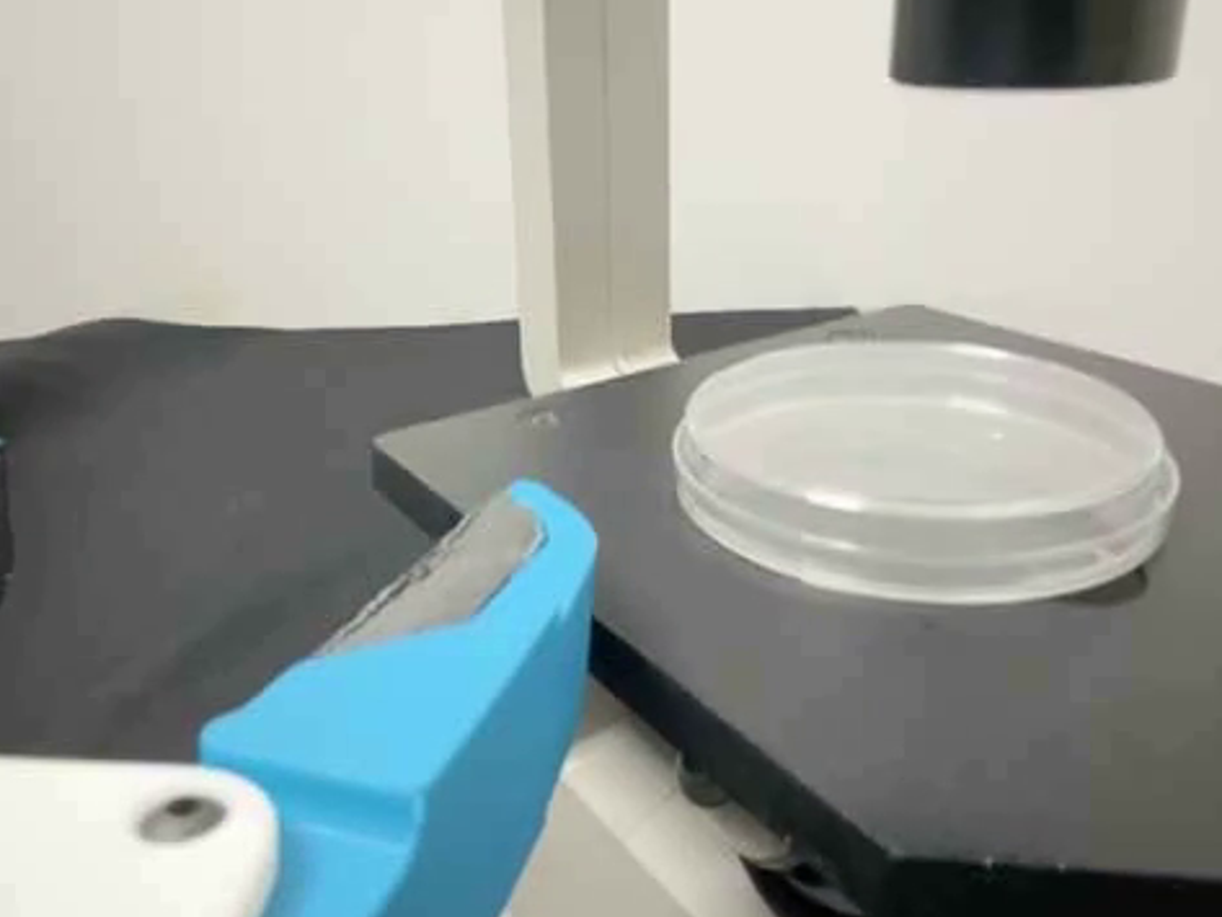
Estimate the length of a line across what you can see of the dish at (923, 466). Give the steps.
Actual size ≈ 9.1 cm
Edges: (675, 473), (1179, 473)
Size in pixels = 1179 − 675 = 504 px
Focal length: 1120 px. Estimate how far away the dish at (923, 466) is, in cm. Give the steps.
Depth = focal length × actual size / size in pixels = 1120 × 9.1 / 504 = 20.2 cm
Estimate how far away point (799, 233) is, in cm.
97.5
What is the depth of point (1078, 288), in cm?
96.0
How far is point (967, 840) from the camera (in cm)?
13.4
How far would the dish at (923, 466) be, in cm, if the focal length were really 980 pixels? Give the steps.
Depth = focal length × actual size / size in pixels = 980 × 9.1 / 504 = 17.7 cm
